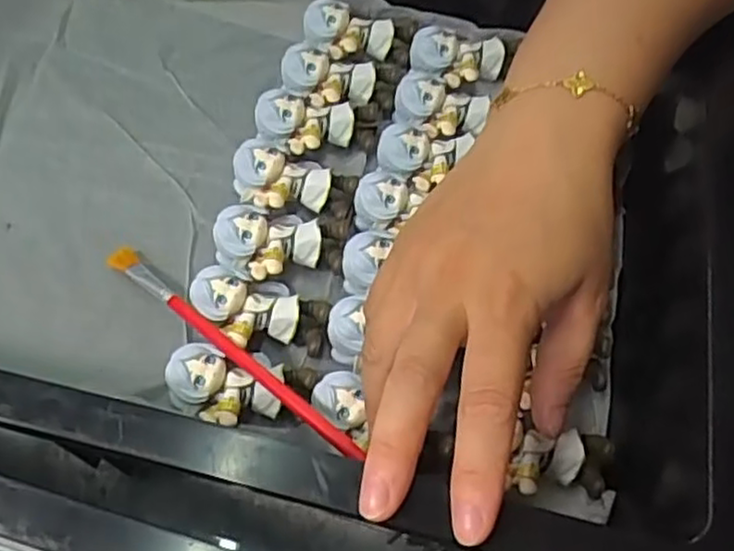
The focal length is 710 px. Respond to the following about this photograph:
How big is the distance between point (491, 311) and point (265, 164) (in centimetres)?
16.3

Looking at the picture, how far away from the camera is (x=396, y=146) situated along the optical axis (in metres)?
0.359

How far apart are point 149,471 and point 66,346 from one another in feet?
0.420

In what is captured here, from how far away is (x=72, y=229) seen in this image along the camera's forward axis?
35.1cm

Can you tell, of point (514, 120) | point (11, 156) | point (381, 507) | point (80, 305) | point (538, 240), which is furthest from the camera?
point (11, 156)

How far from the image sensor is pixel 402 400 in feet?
0.721

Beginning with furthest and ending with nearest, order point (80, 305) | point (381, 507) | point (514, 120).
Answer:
point (80, 305) > point (514, 120) > point (381, 507)

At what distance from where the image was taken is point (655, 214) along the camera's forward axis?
0.368 meters

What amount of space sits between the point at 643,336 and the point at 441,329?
5.89 inches

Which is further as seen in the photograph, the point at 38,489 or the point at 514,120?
the point at 514,120

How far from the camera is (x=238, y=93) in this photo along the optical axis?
40.3 cm

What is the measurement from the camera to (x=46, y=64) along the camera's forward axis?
391 mm

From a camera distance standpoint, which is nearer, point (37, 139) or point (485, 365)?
point (485, 365)

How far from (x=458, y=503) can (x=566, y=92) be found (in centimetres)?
14.7

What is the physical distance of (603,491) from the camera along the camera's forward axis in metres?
0.299

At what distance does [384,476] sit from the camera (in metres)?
0.214

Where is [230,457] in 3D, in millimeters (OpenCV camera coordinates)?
(-43, 58, 224)

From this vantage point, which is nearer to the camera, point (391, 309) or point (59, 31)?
point (391, 309)

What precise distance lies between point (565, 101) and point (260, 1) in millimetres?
233

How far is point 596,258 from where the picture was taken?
247 millimetres

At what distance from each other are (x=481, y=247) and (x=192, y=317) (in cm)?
14.3

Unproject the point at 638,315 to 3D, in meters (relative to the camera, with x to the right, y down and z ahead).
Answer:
(0.128, 0.019, 0.343)

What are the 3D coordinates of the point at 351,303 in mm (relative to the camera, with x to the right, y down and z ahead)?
(-7, 12, 318)
